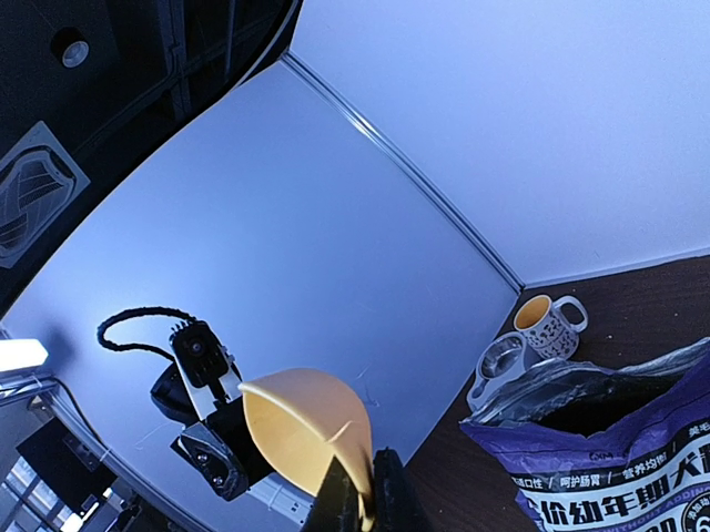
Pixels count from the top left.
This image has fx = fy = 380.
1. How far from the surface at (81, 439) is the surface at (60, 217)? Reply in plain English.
The distance from the surface at (60, 217) to the surface at (81, 439) is 97.5 inches.
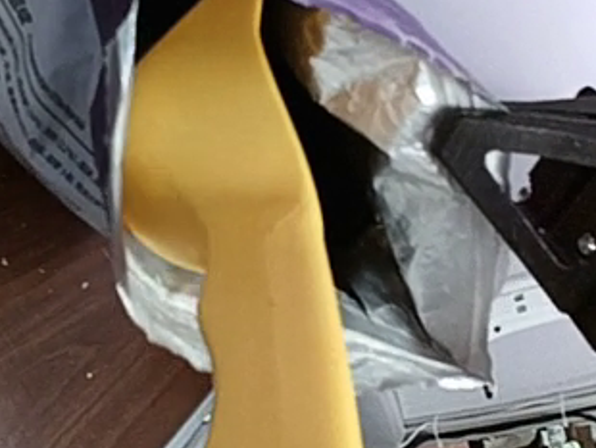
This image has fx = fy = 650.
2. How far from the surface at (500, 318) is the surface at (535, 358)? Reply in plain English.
The distance from the surface at (535, 358) to the surface at (500, 318) is 11.1 inches.
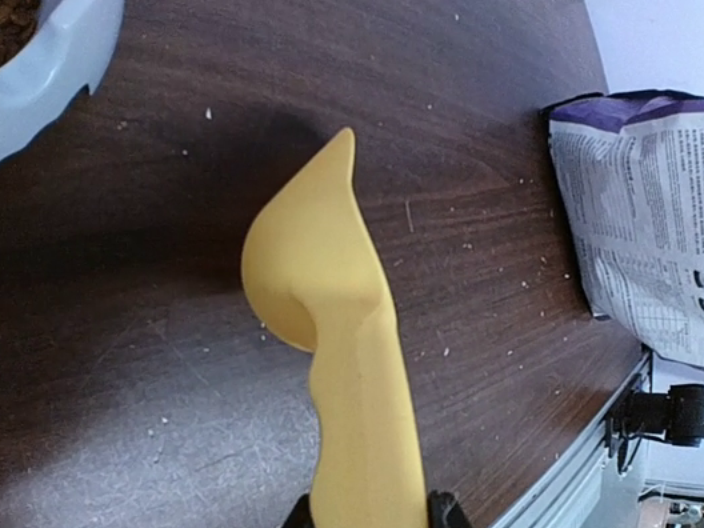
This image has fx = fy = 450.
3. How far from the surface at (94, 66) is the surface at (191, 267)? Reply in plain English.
The distance from the surface at (191, 267) to the surface at (94, 66) is 3.4 inches.
